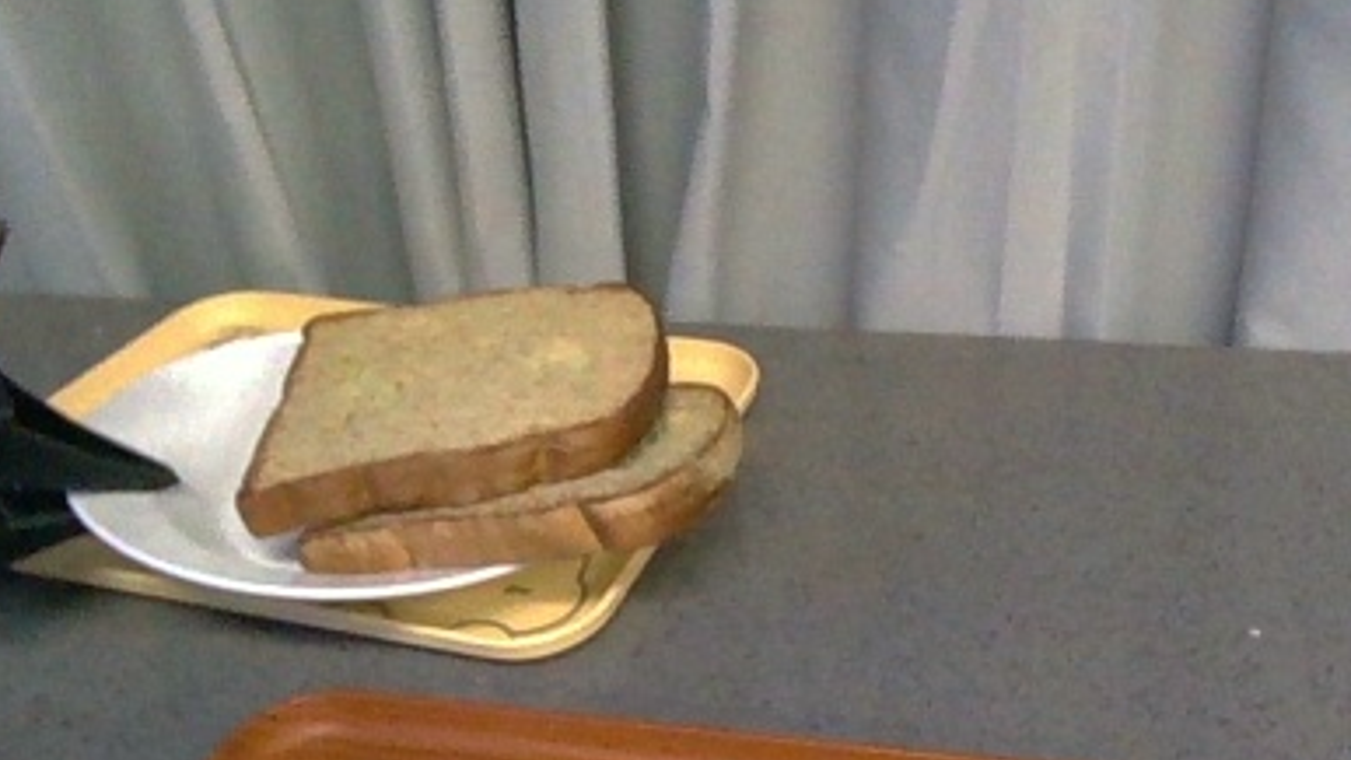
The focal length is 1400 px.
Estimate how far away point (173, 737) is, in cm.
46.1
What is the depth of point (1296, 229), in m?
0.623
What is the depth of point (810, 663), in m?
0.487
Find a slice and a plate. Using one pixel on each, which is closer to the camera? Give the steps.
Slice: pixel (488, 394), depth ≈ 47.9 cm
Plate: pixel (194, 418), depth ≈ 58.0 cm
Depths: 47.9 < 58.0
Closer: slice
